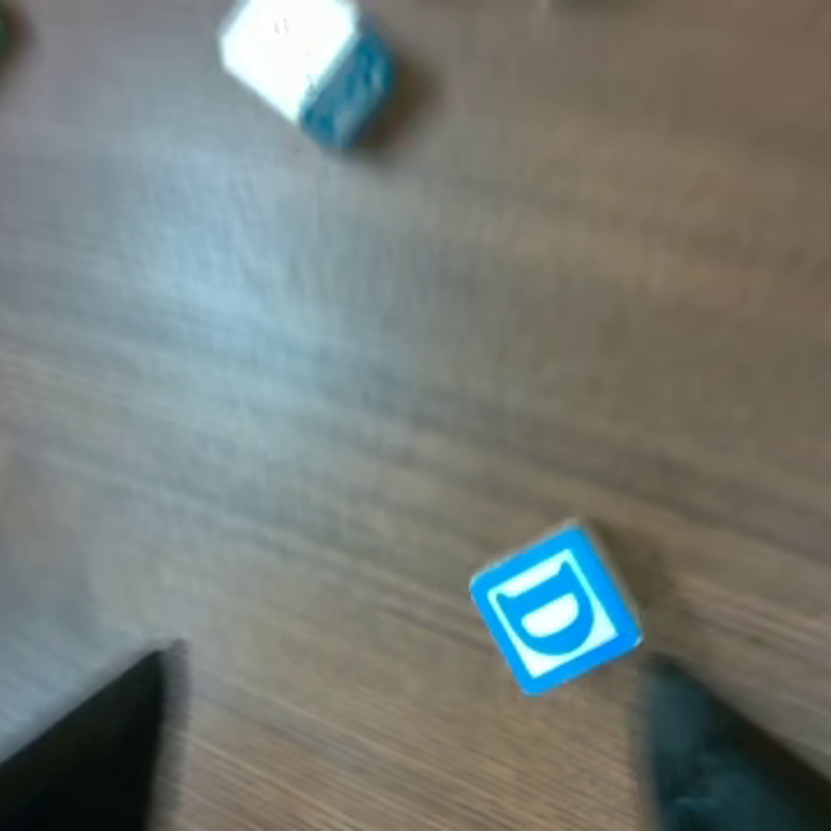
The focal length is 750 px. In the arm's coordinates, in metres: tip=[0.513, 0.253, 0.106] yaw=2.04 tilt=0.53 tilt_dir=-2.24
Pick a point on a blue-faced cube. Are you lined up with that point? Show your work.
Blue-faced cube: pixel (550, 599)
Spot straight below the gripper: (500, 574)
Gap right in the picture ≈ 0.013 m
Gap up in the picture ≈ -0.005 m
Picture right, in the arm's axes = (cos(yaw), sin(yaw)) = (cos(2.04), sin(2.04)) = (-0.452, 0.892)
Picture up, in the arm's axes = (-sin(yaw), cos(yaw)) = (-0.892, -0.452)
Move = gap right × picture right + gap up × picture up = 0.013 × (-0.452, 0.892) + (-0.005) × (-0.892, -0.452) = (-0.001, 0.014) m
Goal = tip + move = (0.513, 0.253) + (-0.001, 0.014) = (0.512, 0.267) m
Distance to move = √((-0.001)² + 0.014²) = 0.014 m
Lined up (within 0.02 m)? 0.014 < 0.02, so yes
